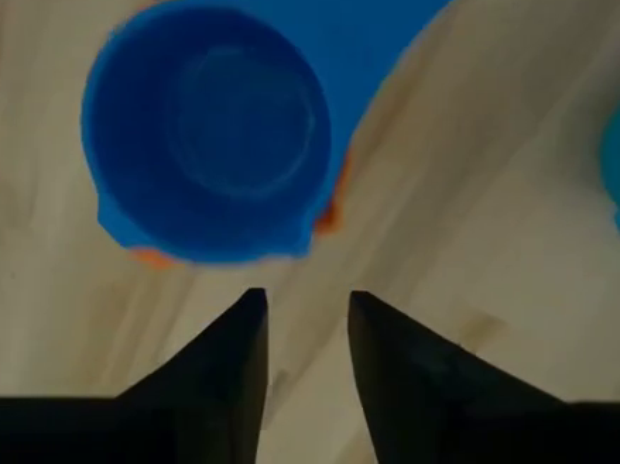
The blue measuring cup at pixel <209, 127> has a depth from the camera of 16.4 cm.
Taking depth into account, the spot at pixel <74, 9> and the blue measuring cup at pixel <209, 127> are 7.6 cm apart.
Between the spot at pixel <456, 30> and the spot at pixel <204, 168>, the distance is 10.5 cm.
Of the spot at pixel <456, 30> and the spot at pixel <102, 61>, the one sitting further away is the spot at pixel <456, 30>.
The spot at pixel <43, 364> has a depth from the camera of 24.5 cm.
